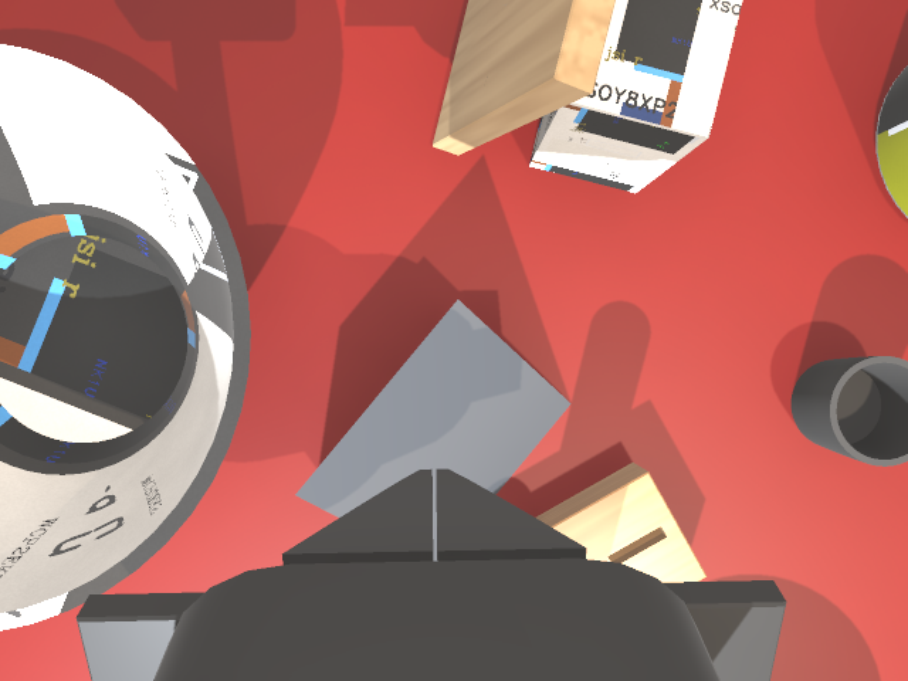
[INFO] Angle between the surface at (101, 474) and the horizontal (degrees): 61 deg
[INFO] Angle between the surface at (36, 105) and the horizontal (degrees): 67 deg
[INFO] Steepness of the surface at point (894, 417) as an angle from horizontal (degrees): 87 deg
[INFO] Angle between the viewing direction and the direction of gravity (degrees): 1 deg
